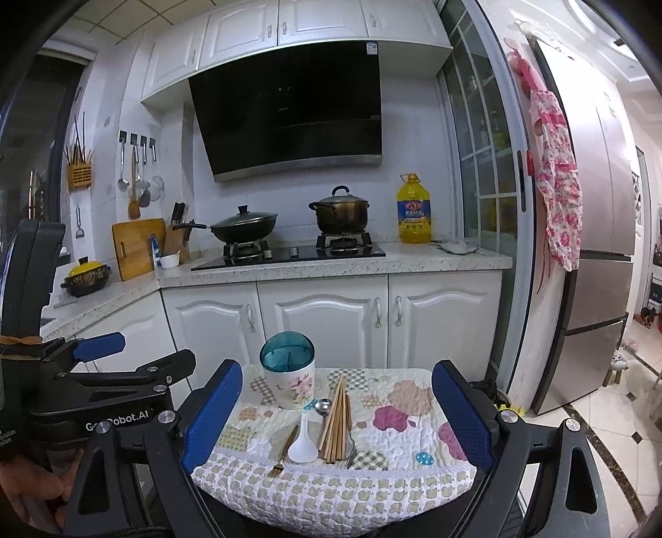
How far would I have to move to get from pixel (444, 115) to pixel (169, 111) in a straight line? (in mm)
Around 1611 millimetres.

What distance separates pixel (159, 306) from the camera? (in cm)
Around 86.8 centimetres.

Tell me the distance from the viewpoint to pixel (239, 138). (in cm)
Around 102.5 centimetres.

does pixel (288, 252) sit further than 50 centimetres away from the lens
Yes.

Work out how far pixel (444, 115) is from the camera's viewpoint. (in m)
Around 1.068 metres.

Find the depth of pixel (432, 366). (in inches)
Around 35.8 inches.

